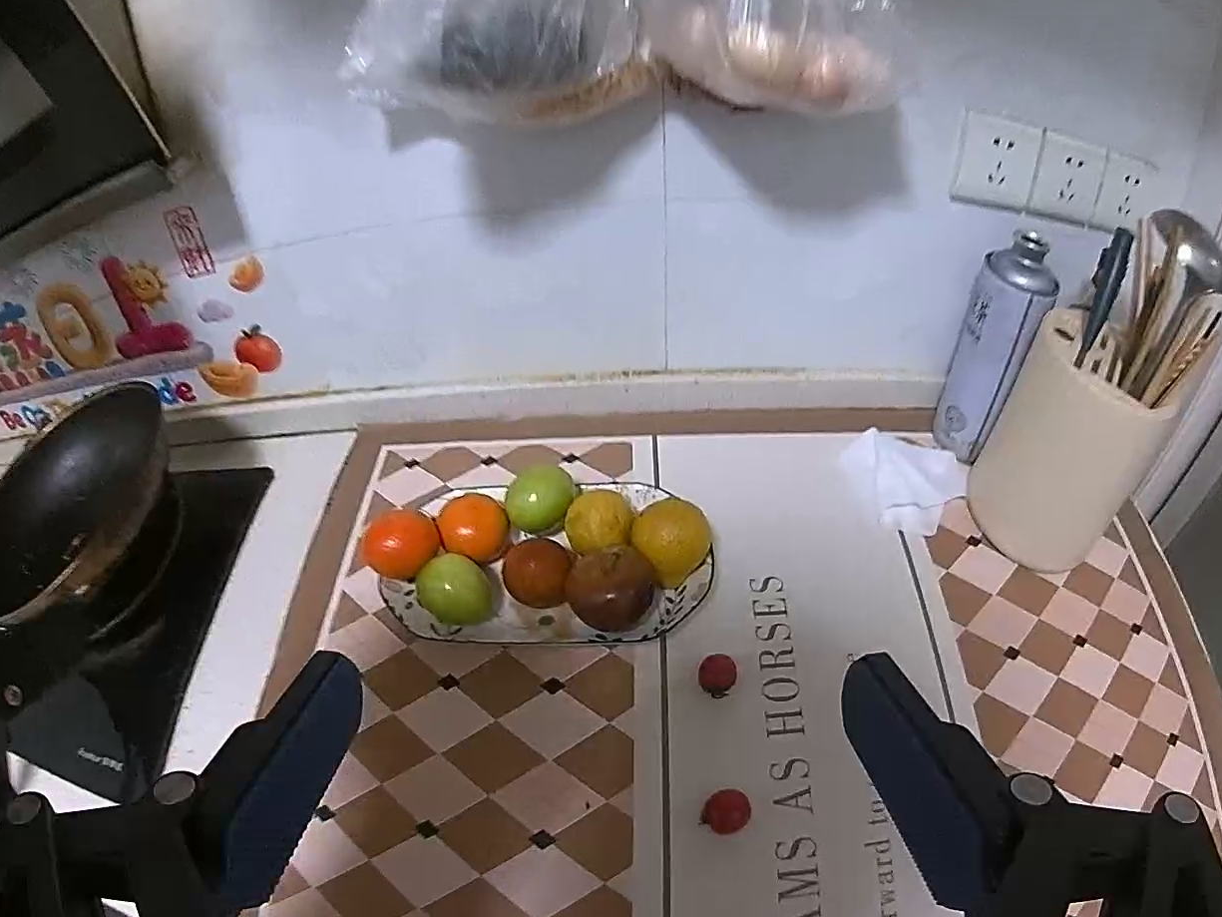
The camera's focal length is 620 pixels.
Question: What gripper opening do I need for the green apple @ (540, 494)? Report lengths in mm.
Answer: About 49 mm, judging by the image.

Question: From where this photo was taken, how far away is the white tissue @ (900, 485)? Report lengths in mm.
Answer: That's 540 mm.

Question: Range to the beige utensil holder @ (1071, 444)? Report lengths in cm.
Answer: About 38.4 cm.

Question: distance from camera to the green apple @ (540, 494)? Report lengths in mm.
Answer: I'd say 494 mm.

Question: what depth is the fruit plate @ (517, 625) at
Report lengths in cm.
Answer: That's 47.3 cm.

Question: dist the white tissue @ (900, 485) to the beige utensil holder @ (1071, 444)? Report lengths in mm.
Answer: Approximately 182 mm.

